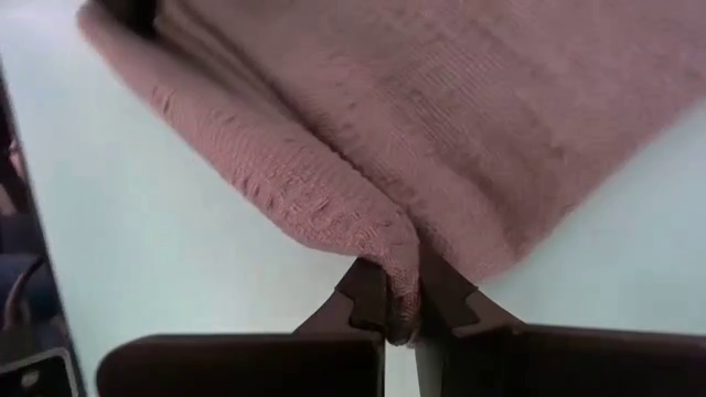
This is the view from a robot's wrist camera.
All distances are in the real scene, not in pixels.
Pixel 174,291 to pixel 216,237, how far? 5.8cm
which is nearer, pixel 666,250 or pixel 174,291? pixel 666,250
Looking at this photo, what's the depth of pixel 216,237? 22.8cm
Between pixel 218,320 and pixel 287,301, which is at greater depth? pixel 218,320
